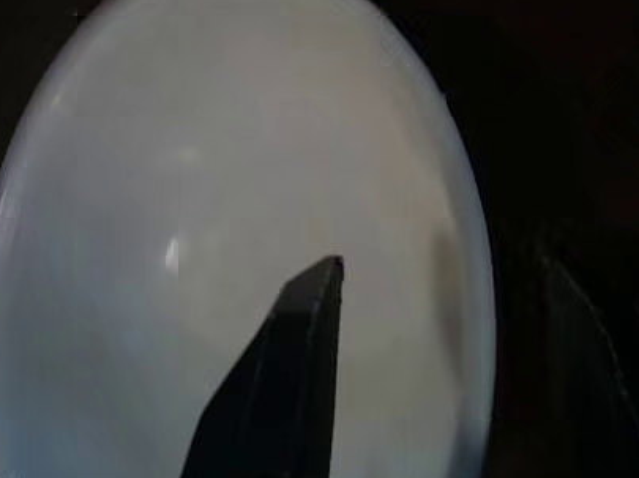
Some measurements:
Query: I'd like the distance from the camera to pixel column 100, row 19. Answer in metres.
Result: ~0.150 m.
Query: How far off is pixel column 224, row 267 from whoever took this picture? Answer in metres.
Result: ~0.172 m.
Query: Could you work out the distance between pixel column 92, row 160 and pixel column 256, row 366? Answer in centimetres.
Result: ~11.0 cm.
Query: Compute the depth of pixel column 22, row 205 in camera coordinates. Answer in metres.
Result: ~0.174 m.
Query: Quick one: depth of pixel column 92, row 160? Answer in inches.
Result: ~6.7 in.
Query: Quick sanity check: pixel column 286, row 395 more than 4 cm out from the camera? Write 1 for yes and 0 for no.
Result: 1
